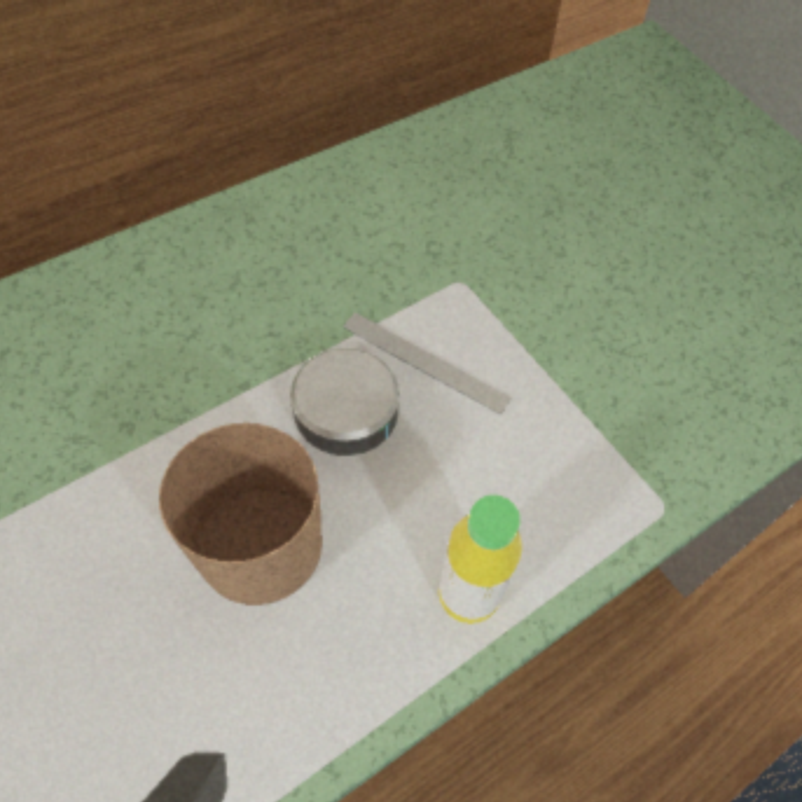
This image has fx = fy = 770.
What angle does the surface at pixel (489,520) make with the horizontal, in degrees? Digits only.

0

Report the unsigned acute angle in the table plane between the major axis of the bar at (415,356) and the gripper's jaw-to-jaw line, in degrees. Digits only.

29

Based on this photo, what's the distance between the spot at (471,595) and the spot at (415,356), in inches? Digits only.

9.5

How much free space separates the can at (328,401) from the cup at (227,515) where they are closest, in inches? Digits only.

1.6

